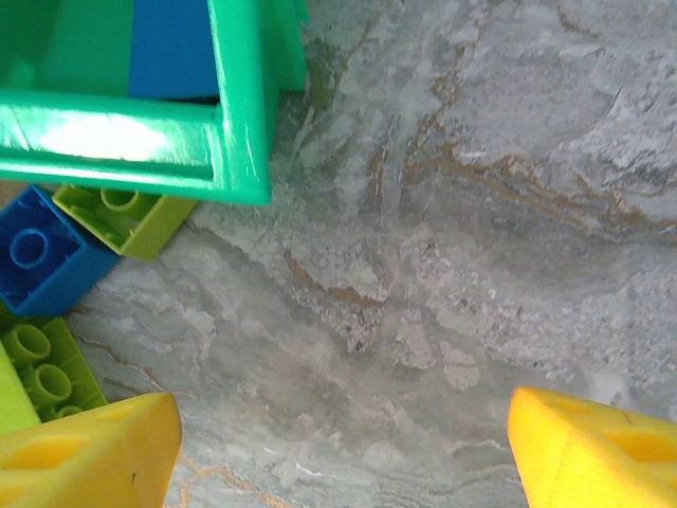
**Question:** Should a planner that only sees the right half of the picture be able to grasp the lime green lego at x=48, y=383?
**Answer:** No.

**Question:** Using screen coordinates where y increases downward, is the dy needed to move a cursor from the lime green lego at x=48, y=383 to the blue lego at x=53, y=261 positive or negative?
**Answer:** Negative.

